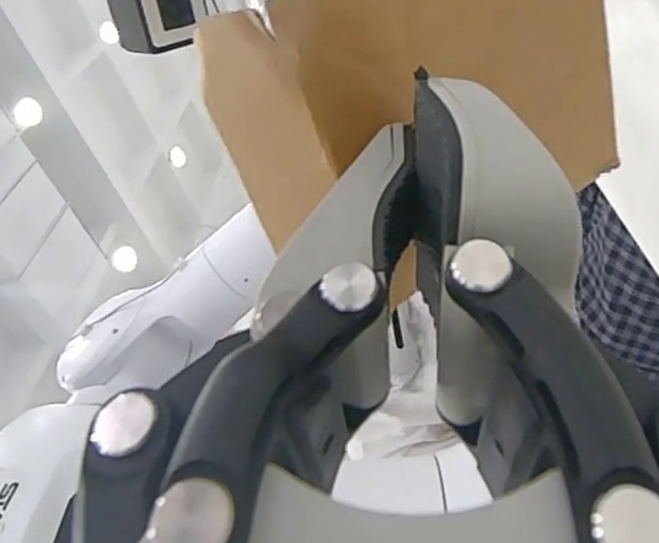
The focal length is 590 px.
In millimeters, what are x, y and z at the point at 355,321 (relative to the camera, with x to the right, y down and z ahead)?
(4, 6, 83)

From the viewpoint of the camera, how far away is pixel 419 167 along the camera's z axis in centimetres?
11.2

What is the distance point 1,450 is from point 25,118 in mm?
5118

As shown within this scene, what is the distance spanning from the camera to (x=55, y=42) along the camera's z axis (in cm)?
489.5

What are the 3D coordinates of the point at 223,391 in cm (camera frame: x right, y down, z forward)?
(-1.2, 1.3, 7.5)

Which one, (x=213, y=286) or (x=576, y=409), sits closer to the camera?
(x=576, y=409)

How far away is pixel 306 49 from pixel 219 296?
55.0 cm

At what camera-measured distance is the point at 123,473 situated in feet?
0.239

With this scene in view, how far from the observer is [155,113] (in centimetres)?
600.7

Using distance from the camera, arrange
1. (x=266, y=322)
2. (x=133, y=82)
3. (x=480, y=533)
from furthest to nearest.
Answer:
(x=133, y=82)
(x=266, y=322)
(x=480, y=533)

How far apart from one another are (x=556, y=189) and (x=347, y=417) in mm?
49

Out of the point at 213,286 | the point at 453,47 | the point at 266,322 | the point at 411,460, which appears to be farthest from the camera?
the point at 213,286

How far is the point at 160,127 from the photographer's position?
6058 millimetres

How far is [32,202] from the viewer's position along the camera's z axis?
4991mm

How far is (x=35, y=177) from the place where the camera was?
5.023 metres

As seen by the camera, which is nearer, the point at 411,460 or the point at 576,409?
the point at 576,409

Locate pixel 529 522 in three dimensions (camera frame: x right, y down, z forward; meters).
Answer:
(0.020, 0.025, 0.063)

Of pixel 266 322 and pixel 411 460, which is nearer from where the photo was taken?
pixel 266 322

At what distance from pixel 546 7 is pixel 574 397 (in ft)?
0.330

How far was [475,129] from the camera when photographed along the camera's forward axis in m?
0.100

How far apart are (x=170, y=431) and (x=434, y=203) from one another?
0.184ft

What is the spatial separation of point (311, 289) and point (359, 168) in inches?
1.32

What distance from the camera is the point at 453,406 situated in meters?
0.100
